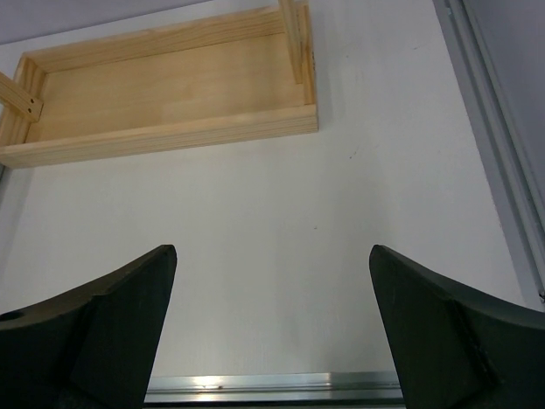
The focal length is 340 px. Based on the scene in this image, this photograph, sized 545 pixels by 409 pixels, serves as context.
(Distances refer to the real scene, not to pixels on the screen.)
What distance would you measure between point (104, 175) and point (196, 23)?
31.9 centimetres

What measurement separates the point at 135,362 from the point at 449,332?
92 mm

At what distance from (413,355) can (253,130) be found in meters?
0.471

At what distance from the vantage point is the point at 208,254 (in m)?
0.502

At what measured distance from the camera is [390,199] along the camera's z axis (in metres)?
0.482

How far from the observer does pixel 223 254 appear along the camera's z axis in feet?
1.632

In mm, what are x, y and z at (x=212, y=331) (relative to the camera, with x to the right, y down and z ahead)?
(-81, 172, 460)

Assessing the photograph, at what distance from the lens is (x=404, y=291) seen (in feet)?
0.363

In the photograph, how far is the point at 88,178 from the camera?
0.597 metres

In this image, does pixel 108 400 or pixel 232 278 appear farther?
pixel 232 278

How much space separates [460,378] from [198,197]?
0.493 meters

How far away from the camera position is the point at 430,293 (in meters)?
0.092

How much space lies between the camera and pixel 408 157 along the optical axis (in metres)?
0.501

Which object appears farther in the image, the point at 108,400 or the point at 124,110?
the point at 124,110

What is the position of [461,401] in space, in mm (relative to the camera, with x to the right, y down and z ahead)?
(44, 46, 78)

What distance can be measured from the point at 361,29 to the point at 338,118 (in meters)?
0.192

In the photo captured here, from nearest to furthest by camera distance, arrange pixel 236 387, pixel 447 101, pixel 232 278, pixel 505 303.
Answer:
pixel 505 303 → pixel 236 387 → pixel 232 278 → pixel 447 101

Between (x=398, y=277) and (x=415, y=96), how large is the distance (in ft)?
1.635

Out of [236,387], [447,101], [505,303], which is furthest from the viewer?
[447,101]

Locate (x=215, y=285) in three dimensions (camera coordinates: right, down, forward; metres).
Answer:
(-0.080, 0.114, 0.483)

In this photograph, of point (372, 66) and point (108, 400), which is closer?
point (108, 400)

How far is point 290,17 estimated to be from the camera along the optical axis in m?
0.458

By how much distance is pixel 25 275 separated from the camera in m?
0.548
